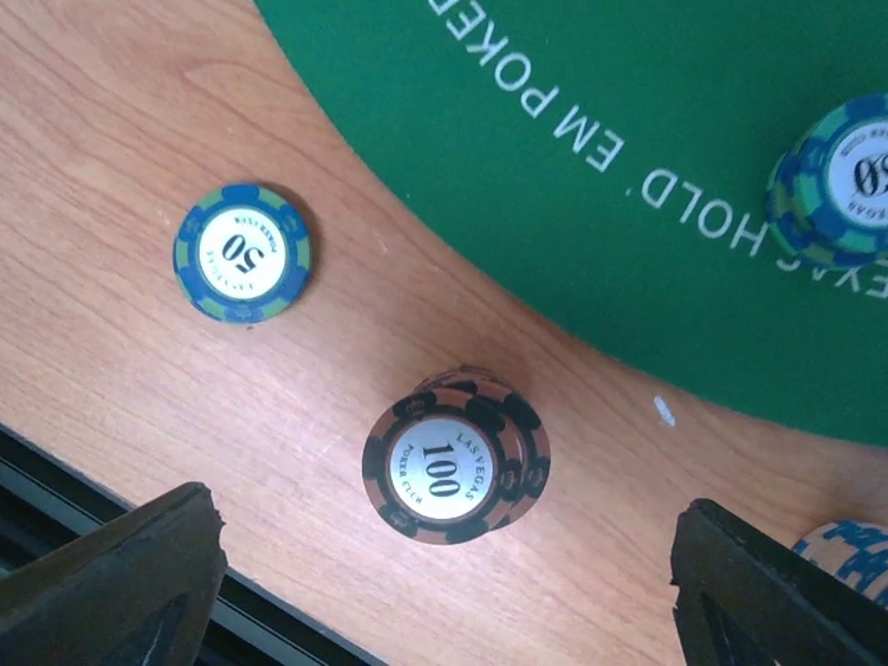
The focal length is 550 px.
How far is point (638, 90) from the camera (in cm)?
15.2
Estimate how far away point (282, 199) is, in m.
0.156
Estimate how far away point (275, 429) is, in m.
0.168
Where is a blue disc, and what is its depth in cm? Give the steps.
Position in the image: (242, 249)
Edge pixels: (193, 304), (291, 206)
Span in the image = √((291 − 193)² + (304 − 206)²) = 139 px
Real span ≈ 4.1 cm
Distance = focal length × real span ÷ span in the image = 550 × 4.1 ÷ 139 = 16.2 cm
